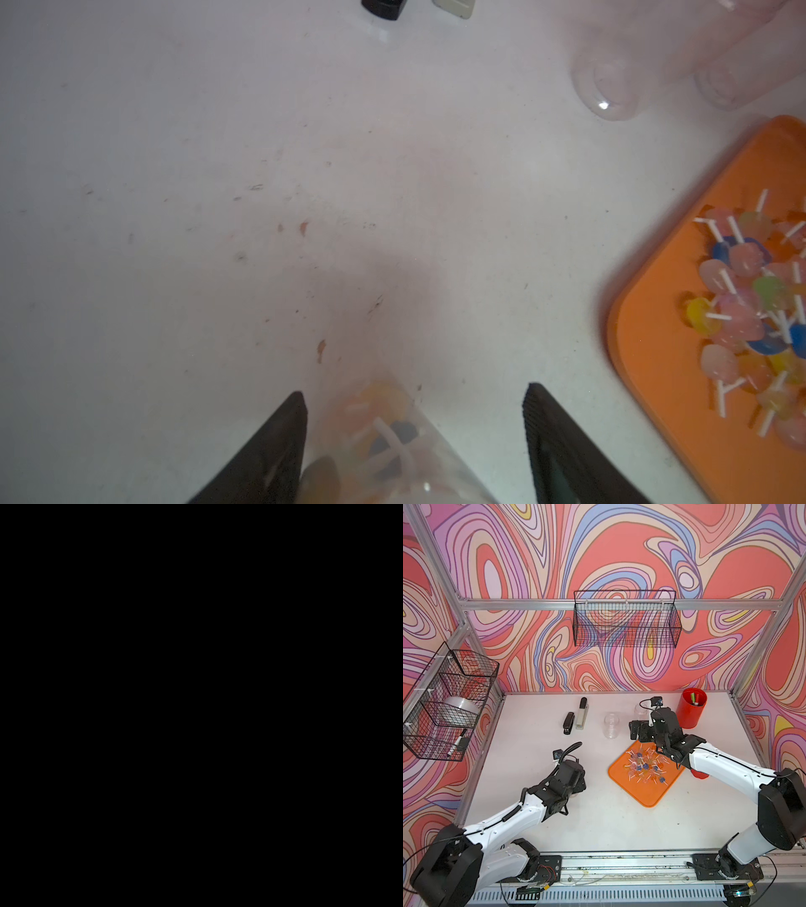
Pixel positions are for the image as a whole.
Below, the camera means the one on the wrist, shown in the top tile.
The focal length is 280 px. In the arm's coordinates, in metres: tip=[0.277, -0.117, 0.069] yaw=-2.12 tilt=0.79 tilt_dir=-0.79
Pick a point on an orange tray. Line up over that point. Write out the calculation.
Orange tray: pixel (653, 349)
Going straight down, the gripper lands at: (379, 382)
Gap right in the picture ≈ 0.176 m
Gap up in the picture ≈ 0.013 m
Picture right, in the arm's axes = (cos(yaw), sin(yaw)) = (cos(-2.12), sin(-2.12)) = (-0.522, -0.853)
Picture up, in the arm's axes = (-sin(yaw), cos(yaw)) = (0.853, -0.522)
Move = gap right · picture right + gap up · picture up = 0.176 · (-0.522, -0.853) + 0.013 · (0.853, -0.522) = (-0.081, -0.157) m
Target = tip + move = (0.277, -0.117) + (-0.081, -0.157) = (0.196, -0.274) m
Distance to move = √((-0.081)² + (-0.157)²) = 0.177 m
Already lined up (within 0.02 m)? 0.177 ≥ 0.02, so no
